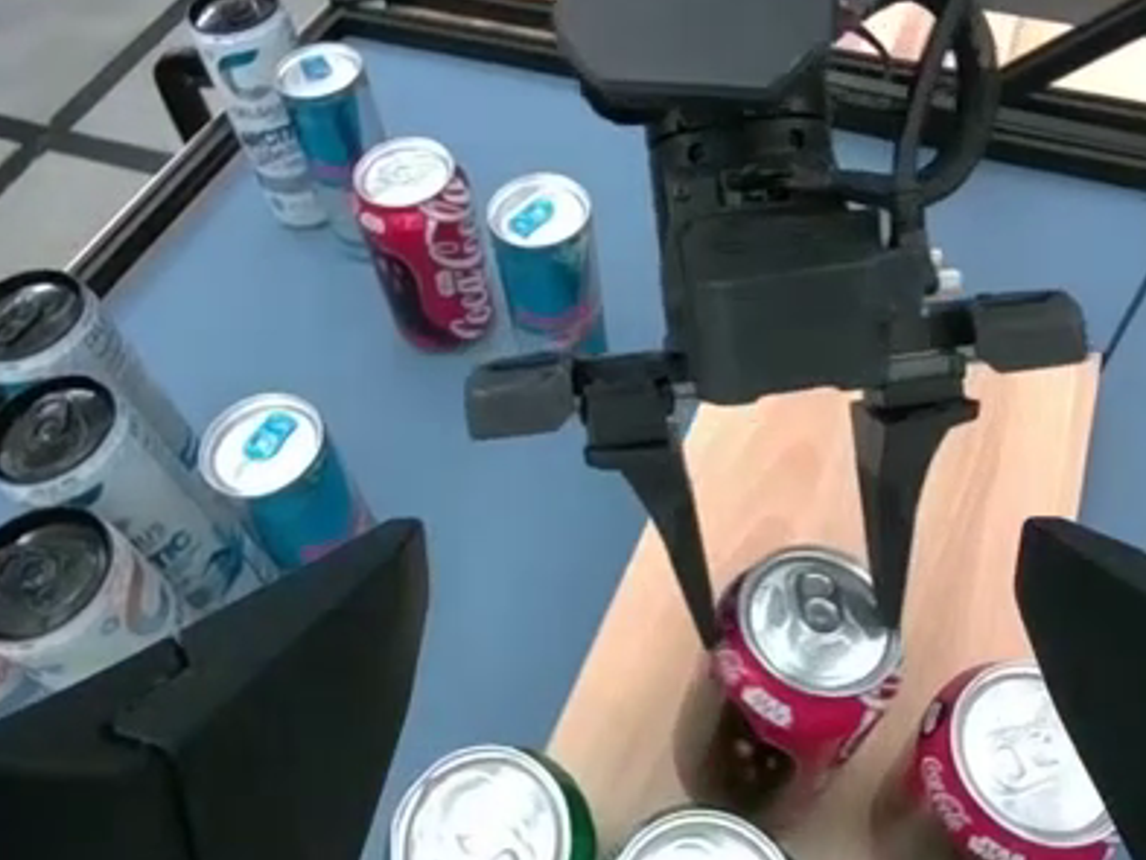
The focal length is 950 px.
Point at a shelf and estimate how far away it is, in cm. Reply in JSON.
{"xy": [1022, 488], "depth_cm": 46.5}
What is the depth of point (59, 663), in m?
0.333
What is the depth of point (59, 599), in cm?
33.7
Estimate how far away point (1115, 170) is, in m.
0.667
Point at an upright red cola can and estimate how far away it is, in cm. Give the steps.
Pixel: (803, 651)
Opposite edges: (710, 656), (878, 715)
Span in pixels = √((878 − 710)² + (715 − 656)²) = 178 px
Physical span ≈ 5.4 cm
Distance from the camera = focal length × physical span ÷ span in pixels = 950 × 5.4 ÷ 178 = 28.8 cm
